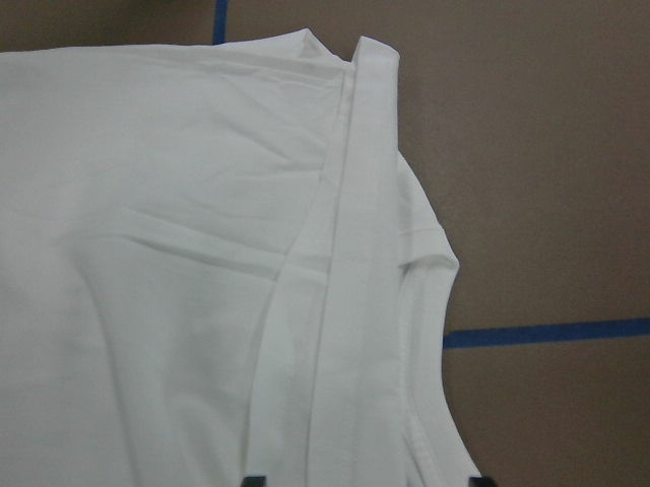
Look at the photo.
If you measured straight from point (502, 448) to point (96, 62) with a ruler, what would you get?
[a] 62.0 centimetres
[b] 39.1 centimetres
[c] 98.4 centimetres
b
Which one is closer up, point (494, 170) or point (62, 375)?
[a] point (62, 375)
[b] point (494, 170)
a
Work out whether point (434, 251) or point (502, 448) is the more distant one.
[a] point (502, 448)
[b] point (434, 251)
b
